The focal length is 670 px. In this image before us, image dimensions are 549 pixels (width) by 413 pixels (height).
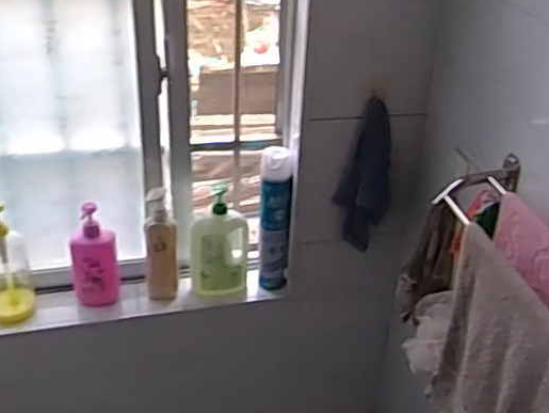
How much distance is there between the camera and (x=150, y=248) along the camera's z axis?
4.862ft

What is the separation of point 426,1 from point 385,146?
305 mm

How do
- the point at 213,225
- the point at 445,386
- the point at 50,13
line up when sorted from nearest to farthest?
the point at 445,386 → the point at 50,13 → the point at 213,225

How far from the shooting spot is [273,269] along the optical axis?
1572 millimetres

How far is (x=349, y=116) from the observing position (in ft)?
4.420

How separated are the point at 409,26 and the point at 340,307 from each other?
0.691m

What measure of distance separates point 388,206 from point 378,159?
10.9 cm

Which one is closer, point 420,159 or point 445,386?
point 445,386

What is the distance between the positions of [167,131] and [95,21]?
256 mm

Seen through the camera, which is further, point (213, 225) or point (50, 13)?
point (213, 225)

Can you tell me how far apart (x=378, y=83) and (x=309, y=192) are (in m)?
0.273

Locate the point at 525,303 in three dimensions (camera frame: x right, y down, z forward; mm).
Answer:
(331, 128, 852)

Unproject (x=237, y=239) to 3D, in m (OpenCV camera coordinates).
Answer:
(-0.075, 0.071, 1.513)

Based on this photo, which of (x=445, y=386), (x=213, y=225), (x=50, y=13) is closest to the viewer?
(x=445, y=386)

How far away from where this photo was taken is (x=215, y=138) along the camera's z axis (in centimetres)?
208.9

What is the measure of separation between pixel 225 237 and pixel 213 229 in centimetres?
3.1

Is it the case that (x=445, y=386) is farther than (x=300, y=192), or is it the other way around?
(x=300, y=192)

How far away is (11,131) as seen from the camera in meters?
1.413

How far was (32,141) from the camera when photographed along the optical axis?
1436mm

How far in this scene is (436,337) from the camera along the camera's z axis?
4.041 ft

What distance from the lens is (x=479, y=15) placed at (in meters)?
1.116

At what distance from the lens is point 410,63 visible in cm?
131.0

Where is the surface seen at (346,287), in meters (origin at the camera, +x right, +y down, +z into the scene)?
(0.175, 0.189, 1.572)
